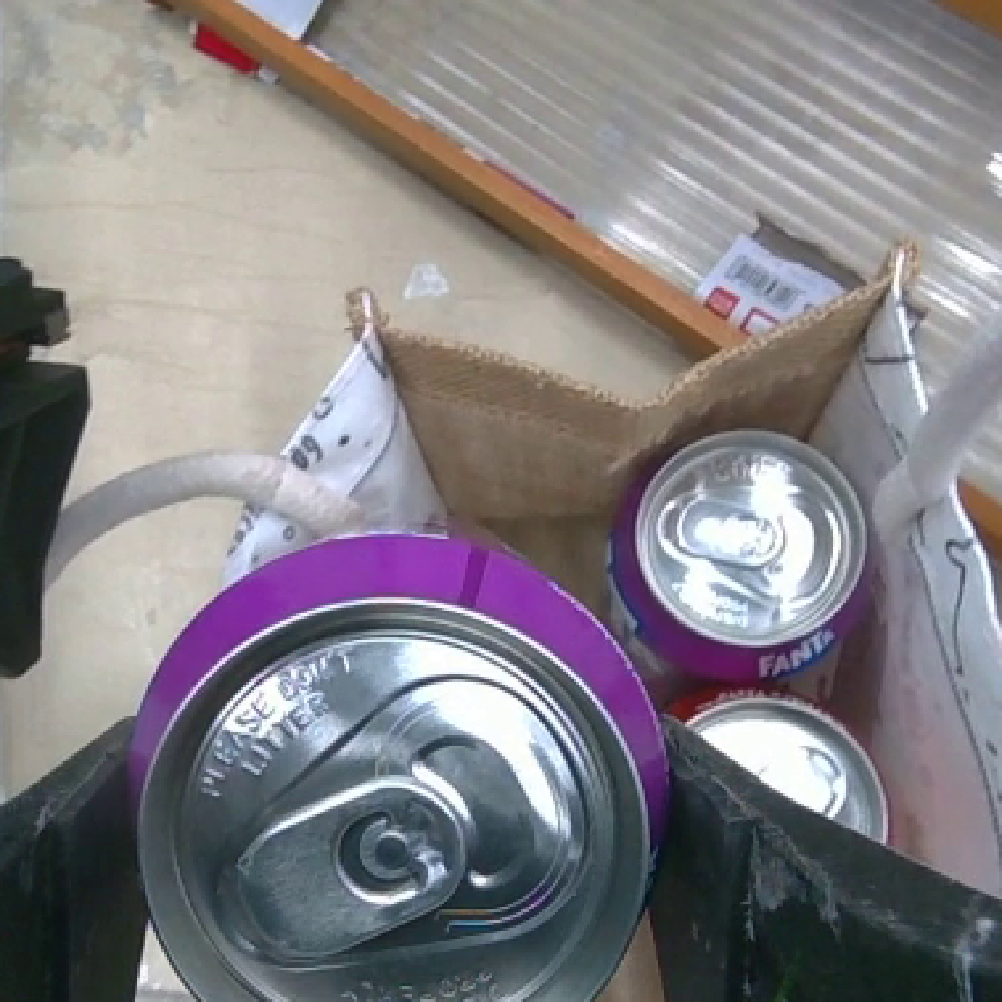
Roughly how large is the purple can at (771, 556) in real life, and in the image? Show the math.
True span ~ 6.0 cm
Opposite edges: (609, 556), (865, 556)
Span in pixels = 865 - 609 = 256 px
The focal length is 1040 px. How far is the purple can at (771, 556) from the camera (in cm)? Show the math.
Distance from the camera = focal length * true span / span in pixels = 1040 * 6.0 / 256 = 24.4 cm
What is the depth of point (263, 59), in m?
0.423
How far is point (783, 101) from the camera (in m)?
0.395
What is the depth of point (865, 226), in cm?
38.0
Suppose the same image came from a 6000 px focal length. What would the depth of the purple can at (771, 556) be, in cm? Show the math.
Distance from the camera = focal length * true span / span in pixels = 6000 * 6.0 / 256 = 140.6 cm
